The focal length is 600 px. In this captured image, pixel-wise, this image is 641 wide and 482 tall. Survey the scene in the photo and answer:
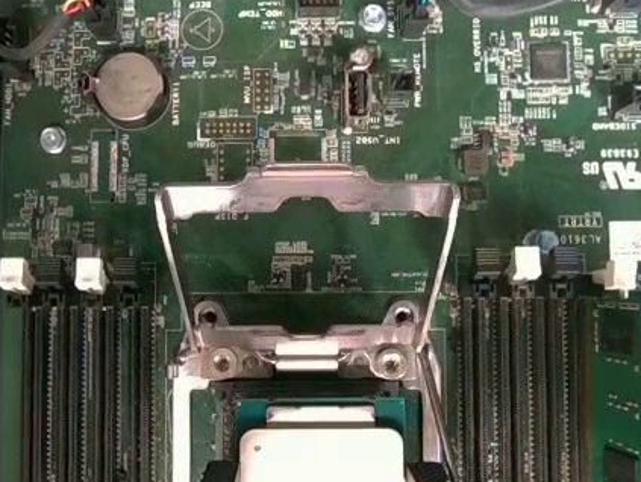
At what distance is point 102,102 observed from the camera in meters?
0.17

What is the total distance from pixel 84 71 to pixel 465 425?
147 mm

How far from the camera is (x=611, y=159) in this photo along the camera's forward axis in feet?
0.59

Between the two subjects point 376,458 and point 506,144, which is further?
point 506,144

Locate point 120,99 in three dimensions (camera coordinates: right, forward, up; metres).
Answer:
(-0.057, 0.169, 0.040)

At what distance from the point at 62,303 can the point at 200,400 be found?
0.05 m

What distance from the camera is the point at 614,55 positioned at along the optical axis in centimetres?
18.2

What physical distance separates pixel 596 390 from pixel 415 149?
0.269ft

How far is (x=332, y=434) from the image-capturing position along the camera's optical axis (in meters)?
0.16

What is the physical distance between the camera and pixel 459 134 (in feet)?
0.58

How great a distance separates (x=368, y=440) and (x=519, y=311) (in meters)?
0.06

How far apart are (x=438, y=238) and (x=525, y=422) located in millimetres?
57

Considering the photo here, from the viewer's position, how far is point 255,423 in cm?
15.8

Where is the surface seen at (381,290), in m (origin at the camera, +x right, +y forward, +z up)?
(0.017, 0.174, -0.014)

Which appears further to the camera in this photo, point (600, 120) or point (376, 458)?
point (600, 120)

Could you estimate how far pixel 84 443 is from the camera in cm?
16.6

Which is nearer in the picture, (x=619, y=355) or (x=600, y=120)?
(x=619, y=355)

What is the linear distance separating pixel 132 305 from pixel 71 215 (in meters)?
0.03

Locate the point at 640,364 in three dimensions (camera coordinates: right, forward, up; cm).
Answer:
(7.8, 15.0, -3.0)

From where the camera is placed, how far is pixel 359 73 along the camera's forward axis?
163mm

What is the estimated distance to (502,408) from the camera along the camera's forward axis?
0.17 metres
